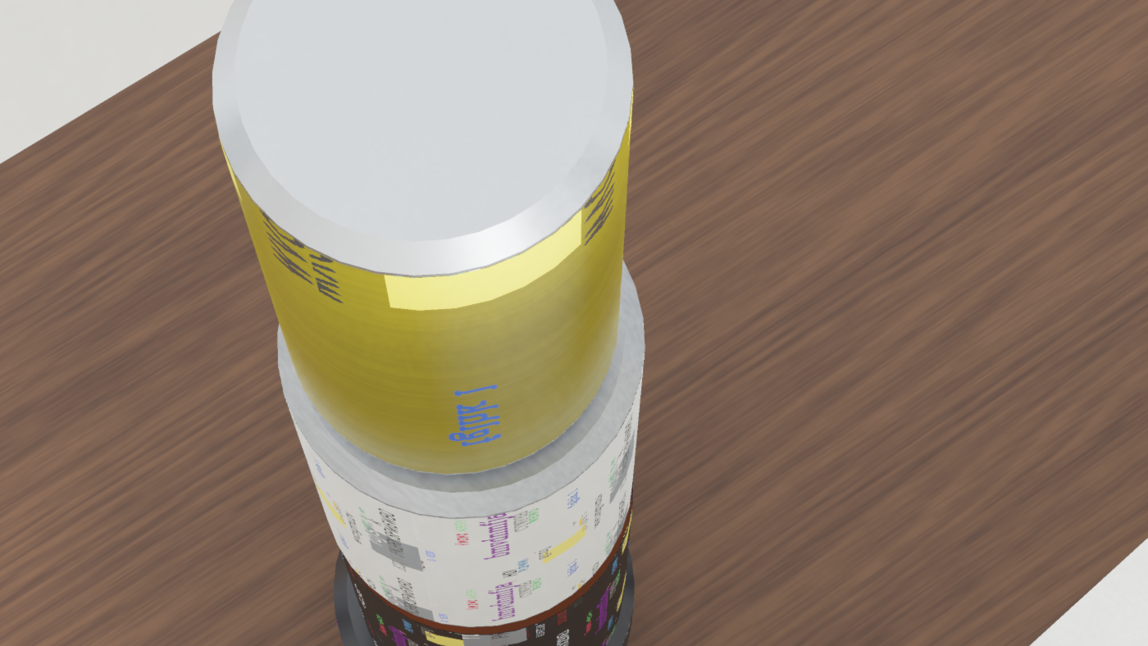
- the point at (707, 511) observed depth: 0.766 meters
- the point at (706, 478) observed depth: 0.769 meters
- the can located at (435, 211) camera depth: 0.392 meters
- the point at (384, 618) depth value: 0.635 meters
- the point at (706, 478)–the point at (130, 111) distance: 0.215 meters
- the point at (634, 617) z-depth: 0.755 meters
- greater camera distance (the point at (296, 369), the point at (130, 111)): The point at (130, 111)
- distance from camera to the point at (426, 384): 0.445 meters
